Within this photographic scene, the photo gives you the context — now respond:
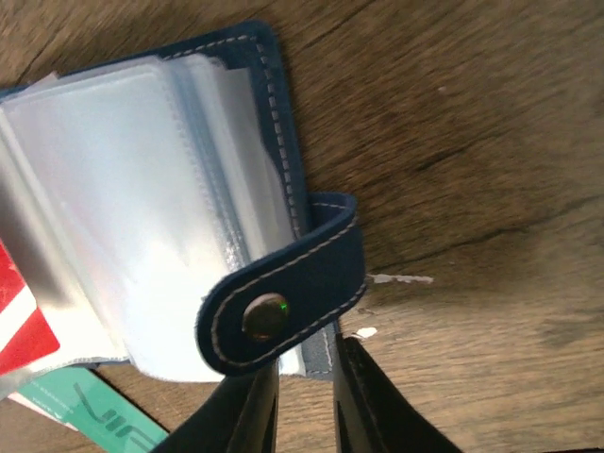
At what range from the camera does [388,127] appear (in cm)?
8.3

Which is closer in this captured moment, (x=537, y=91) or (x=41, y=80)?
(x=537, y=91)

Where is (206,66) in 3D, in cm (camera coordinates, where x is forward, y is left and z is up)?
(7.5, 1.9, 3.3)

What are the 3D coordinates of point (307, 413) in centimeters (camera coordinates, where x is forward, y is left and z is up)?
(13.7, -0.3, -7.0)

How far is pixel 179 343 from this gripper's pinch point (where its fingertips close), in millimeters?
38

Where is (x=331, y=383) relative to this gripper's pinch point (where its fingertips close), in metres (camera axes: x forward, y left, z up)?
(0.030, -0.009, -0.019)

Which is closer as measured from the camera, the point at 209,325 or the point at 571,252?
the point at 209,325

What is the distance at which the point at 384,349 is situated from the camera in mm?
112

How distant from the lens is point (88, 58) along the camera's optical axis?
9.6cm

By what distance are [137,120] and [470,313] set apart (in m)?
0.095

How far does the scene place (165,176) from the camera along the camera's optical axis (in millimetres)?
83

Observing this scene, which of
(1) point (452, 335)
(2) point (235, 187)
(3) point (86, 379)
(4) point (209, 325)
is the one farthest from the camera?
(3) point (86, 379)

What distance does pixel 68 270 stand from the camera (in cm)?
11.3

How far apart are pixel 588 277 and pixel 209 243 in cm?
8.9

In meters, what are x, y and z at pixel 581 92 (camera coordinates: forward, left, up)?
(0.070, -0.054, 0.026)

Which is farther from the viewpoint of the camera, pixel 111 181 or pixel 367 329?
pixel 367 329

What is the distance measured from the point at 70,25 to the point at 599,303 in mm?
148

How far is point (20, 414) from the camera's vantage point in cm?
20.9

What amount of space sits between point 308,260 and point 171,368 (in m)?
0.070

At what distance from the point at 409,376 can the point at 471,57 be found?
9.1 centimetres

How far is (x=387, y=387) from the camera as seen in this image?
66 millimetres

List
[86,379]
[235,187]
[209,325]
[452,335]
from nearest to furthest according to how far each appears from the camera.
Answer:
[209,325], [235,187], [452,335], [86,379]

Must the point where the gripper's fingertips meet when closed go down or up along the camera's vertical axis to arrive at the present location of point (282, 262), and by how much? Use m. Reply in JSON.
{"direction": "up", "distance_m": 0.028}

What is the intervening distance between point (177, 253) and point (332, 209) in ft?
0.131

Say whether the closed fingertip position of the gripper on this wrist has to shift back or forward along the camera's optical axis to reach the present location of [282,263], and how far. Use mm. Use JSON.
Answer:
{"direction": "back", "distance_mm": 28}

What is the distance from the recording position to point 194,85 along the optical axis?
75 millimetres

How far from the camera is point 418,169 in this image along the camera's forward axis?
0.085 meters
